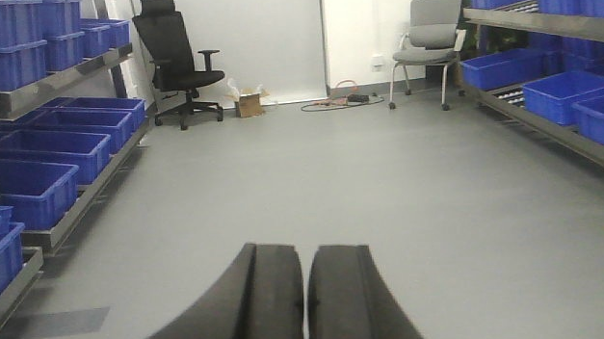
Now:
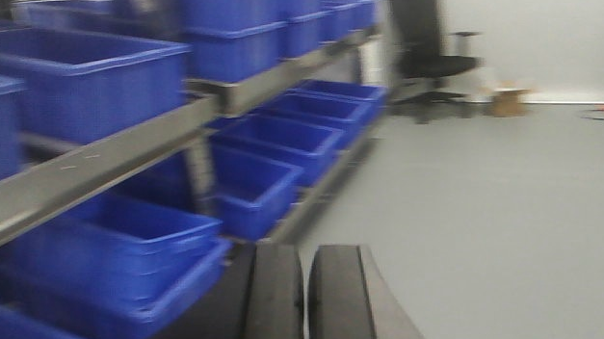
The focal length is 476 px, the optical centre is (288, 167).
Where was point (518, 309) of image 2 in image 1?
[440, 266]
